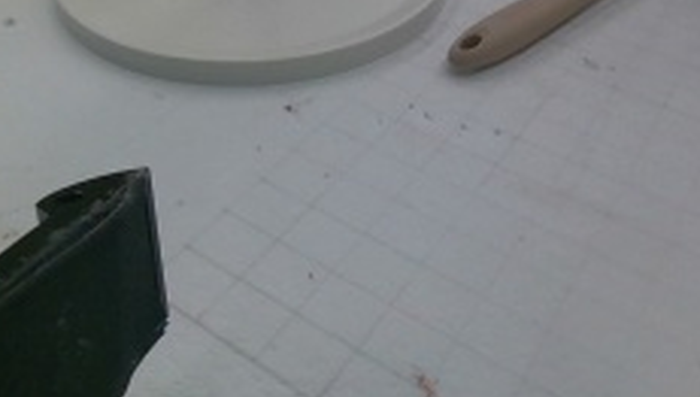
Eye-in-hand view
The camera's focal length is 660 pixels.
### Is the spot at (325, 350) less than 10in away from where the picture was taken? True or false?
True.

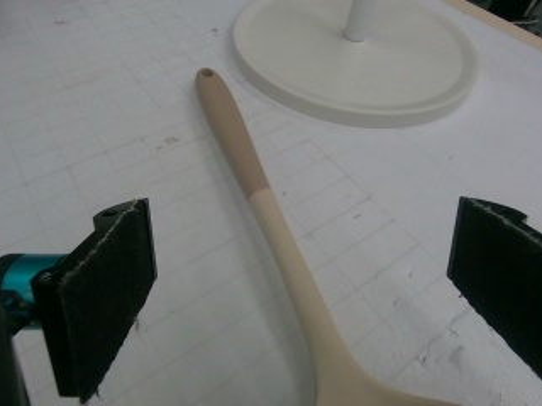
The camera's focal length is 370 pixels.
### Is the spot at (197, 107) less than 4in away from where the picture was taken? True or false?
False.

